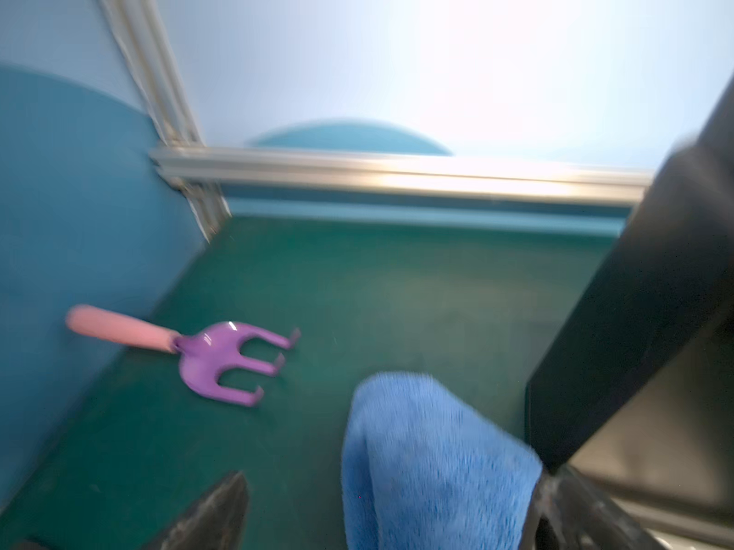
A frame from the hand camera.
vertical gripper-frame offset to the fluffy blue cloth located at (440,476), in inches? Use a full sentence. Aligning the fingers with the fluffy blue cloth located at (440,476), as seen in the wrist camera, takes a vertical move of 2.1 inches down.
From the jaws, how far left or right is the fluffy blue cloth located at (440,476), in inches? Use a full sentence. For the fingers to line up with the fluffy blue cloth located at (440,476), the hand should shift 0.7 inches right.
how far do the fingers have to go forward to get to the fluffy blue cloth located at (440,476)
(in inches) Use a full sentence. Moving straight along its axis, the tool tip reaches the level of the fluffy blue cloth located at (440,476) after 1.1 inches.
